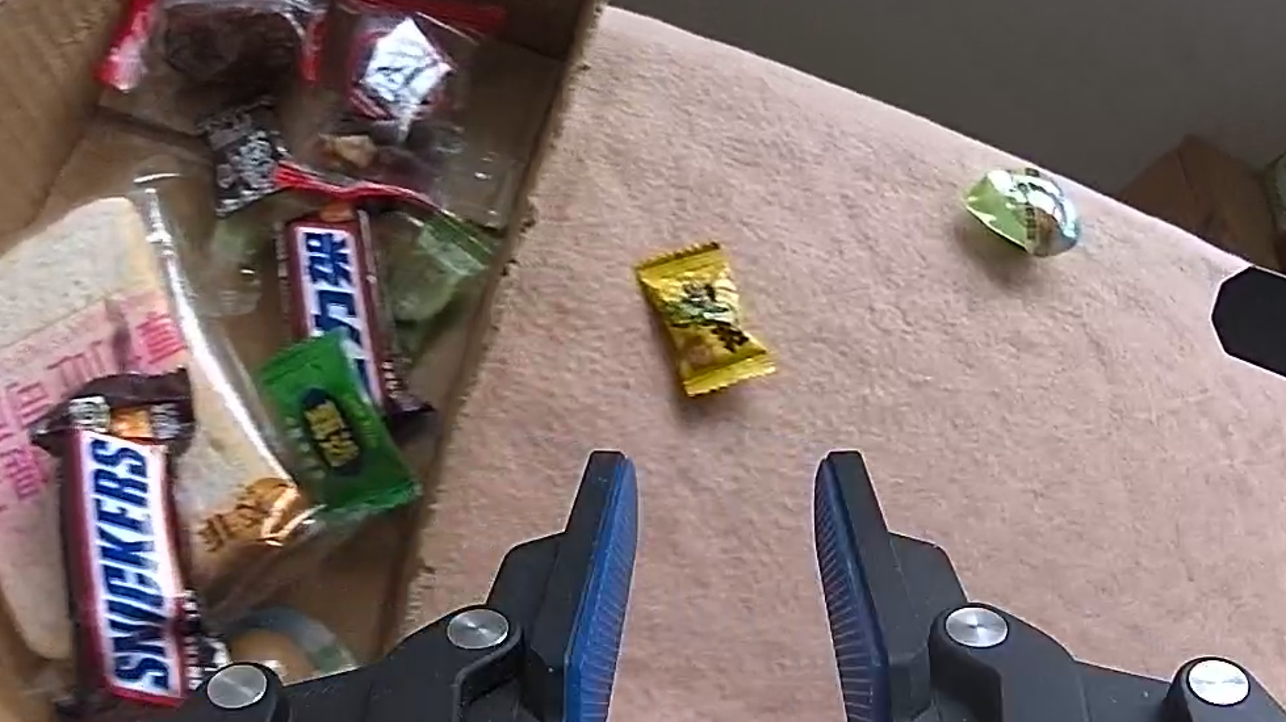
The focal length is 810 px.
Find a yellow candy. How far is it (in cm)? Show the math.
Location: (704, 320)
Edge pixels: (679, 252), (731, 387)
Apparent span = √((731 − 679)² + (387 − 252)²) = 145 px
Real span ≈ 4.7 cm
Distance = focal length × real span / apparent span = 810 × 4.7 / 145 = 26.3 cm
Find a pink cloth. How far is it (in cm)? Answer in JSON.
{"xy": [1004, 512], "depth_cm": 25.9}
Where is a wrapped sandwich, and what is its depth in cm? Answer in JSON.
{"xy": [33, 314], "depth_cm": 14.5}
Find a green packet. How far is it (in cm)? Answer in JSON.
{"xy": [335, 420], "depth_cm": 17.3}
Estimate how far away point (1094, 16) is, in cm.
75.2
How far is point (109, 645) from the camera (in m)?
0.10
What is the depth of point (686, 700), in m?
0.20
